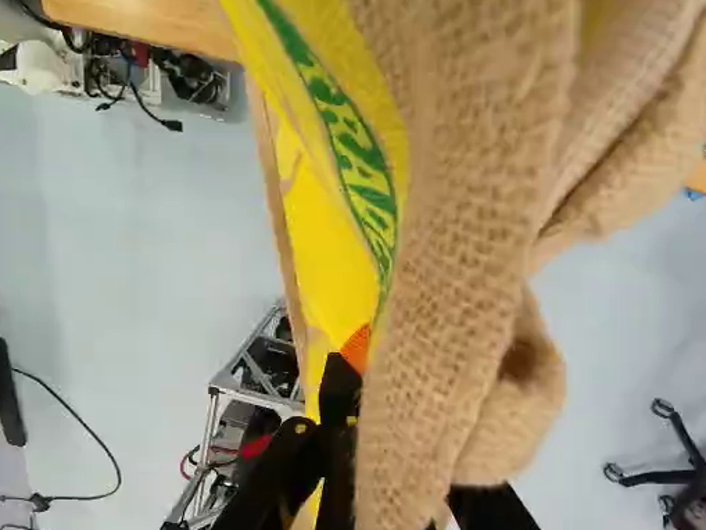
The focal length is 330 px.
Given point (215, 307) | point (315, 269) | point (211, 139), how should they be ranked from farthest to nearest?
point (215, 307), point (211, 139), point (315, 269)

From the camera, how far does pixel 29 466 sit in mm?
1646

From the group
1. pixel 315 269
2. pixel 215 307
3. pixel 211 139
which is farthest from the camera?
pixel 215 307

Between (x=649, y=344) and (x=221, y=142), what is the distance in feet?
5.526

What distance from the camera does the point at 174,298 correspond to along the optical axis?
4.250 ft

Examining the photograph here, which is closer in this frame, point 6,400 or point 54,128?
point 54,128

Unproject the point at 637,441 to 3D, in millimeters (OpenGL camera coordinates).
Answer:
(1204, -748, -1284)

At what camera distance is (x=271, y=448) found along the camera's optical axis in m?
0.115

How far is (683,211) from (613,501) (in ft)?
4.328

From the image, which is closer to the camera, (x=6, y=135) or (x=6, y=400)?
(x=6, y=135)

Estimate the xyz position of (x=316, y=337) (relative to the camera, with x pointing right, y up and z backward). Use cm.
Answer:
(-3.6, -7.3, -33.2)

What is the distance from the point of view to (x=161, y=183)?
1175 mm

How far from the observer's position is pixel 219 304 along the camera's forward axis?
128.2 cm

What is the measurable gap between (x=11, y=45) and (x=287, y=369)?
2.699 ft

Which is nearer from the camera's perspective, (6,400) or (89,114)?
(89,114)

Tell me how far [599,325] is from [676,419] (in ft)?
1.737

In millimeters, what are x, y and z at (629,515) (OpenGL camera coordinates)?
(1299, -1179, -1397)

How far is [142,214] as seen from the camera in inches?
47.78

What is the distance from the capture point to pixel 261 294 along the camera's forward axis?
125.6cm

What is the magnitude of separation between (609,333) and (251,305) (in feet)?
4.400

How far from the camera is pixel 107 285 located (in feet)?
4.283

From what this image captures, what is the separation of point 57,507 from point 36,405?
688mm

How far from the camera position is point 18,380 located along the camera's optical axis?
58.20 inches
